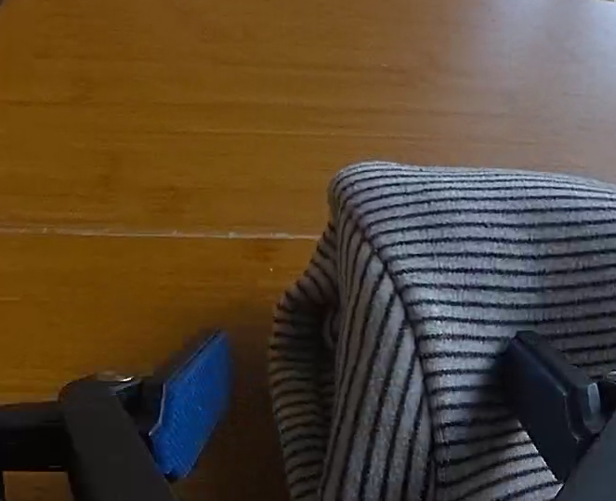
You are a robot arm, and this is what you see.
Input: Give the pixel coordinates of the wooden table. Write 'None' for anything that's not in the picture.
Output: [176, 121]
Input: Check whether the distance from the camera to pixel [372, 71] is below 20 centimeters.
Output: Nope.
